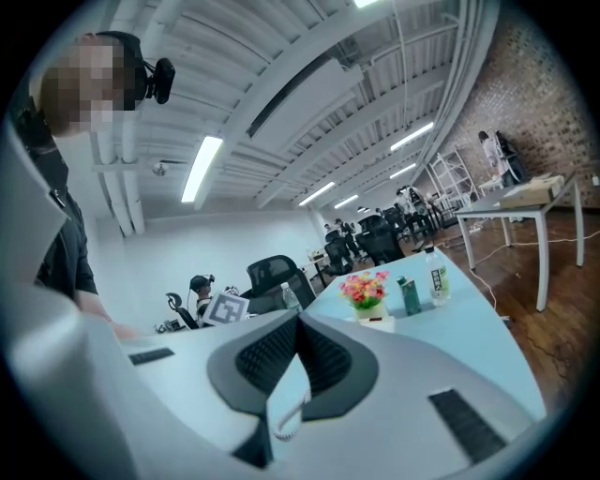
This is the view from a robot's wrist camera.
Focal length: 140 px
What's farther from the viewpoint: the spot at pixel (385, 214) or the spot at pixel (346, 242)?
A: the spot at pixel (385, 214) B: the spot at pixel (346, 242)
A
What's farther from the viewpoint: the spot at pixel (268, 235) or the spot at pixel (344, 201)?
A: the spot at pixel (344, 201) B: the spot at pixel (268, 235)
A
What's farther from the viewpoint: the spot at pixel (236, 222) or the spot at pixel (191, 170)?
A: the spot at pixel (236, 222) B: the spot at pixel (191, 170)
A
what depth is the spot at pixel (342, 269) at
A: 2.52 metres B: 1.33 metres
A
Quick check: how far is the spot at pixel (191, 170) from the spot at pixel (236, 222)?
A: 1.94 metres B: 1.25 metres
A
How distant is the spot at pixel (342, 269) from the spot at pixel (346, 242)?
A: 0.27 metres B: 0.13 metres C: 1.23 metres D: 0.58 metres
D
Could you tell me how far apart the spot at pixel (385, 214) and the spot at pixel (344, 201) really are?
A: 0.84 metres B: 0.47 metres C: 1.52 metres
C
